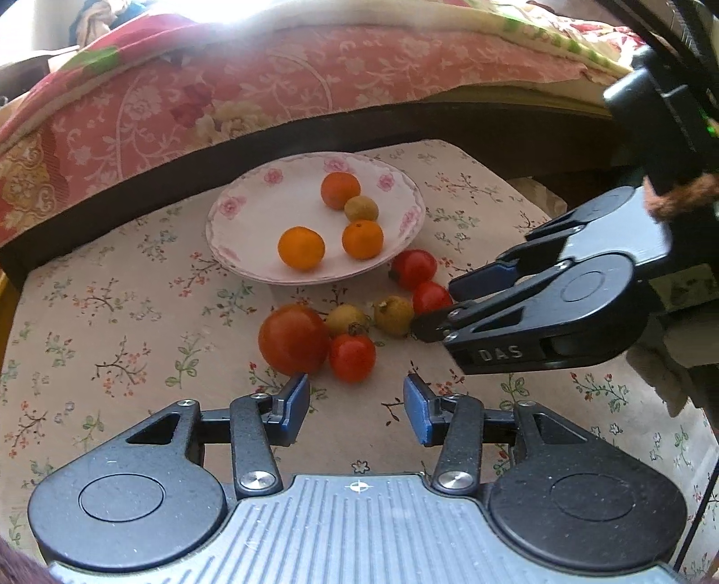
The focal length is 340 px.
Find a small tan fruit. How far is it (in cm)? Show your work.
Pixel: (360, 207)
Endpoints: (344, 208), (378, 207)
Size in the image = √((378 − 344)² + (208 − 207)²) = 34 px
Actual size ≈ 2.8 cm
Depth = focal length × actual size / size in the image = 340 × 2.8 / 34 = 28.0 cm
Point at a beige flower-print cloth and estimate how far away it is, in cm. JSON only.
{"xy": [135, 323], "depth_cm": 22.8}
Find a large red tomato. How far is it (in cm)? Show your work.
Pixel: (293, 339)
Endpoints: (266, 319), (323, 361)
Size in the image = √((323 − 266)² + (361 − 319)²) = 71 px
Actual size ≈ 4.2 cm
Depth = focal length × actual size / size in the image = 340 × 4.2 / 71 = 20.1 cm
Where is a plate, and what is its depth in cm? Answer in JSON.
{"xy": [275, 197], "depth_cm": 31.1}
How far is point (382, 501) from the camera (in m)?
0.058
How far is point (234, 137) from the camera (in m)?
0.314
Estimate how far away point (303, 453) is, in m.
0.174
